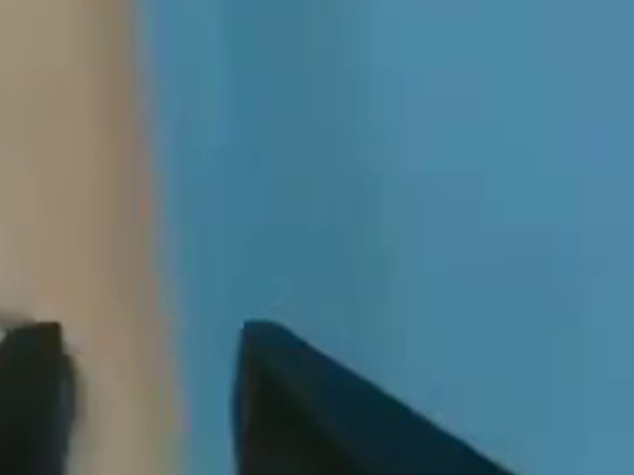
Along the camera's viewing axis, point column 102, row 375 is 6.4 inches out.
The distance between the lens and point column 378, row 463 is 3.0 inches.
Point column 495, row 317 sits 6.4 inches from the camera.
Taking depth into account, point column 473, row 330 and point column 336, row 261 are 0.9 inches apart.
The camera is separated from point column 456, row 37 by 6.0 inches.
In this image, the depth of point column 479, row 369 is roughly 6.4 inches.
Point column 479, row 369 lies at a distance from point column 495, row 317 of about 0.3 inches.
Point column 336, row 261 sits 6.2 inches from the camera.
